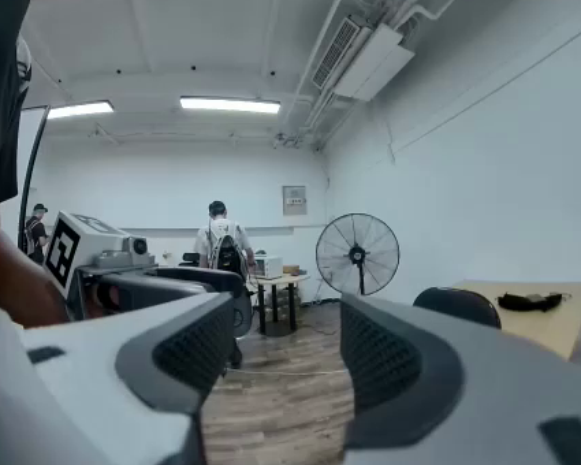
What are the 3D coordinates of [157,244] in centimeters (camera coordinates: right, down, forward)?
(-234.2, 26.7, 332.1)

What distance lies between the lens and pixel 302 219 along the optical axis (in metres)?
4.047

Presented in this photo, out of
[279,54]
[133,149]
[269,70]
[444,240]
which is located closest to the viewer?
[444,240]

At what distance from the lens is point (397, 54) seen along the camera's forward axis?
1.462 metres

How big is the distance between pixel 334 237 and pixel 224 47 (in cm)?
264.0

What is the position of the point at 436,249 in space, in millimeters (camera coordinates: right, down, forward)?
(1464, 213, 1856)

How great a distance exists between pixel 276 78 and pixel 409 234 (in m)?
2.781

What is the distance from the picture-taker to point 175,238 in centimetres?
340.9

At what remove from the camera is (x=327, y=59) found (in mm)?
1711

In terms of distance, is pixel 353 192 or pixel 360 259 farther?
pixel 353 192

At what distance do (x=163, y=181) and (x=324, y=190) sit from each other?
317.1 cm

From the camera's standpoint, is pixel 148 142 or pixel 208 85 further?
pixel 148 142

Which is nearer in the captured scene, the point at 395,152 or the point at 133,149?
the point at 395,152

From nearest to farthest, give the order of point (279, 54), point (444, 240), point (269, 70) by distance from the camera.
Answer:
point (444, 240) → point (279, 54) → point (269, 70)

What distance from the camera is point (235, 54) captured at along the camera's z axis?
1.996m

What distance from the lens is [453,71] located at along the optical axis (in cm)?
127.1

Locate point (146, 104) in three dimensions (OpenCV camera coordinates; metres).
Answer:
(-2.326, -1.973, 2.489)

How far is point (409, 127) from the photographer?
6.459 feet

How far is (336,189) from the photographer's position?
3808 mm

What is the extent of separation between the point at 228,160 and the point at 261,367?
10.997ft

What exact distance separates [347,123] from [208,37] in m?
2.527

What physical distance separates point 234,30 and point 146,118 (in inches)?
87.25

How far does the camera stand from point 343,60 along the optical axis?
5.452 ft
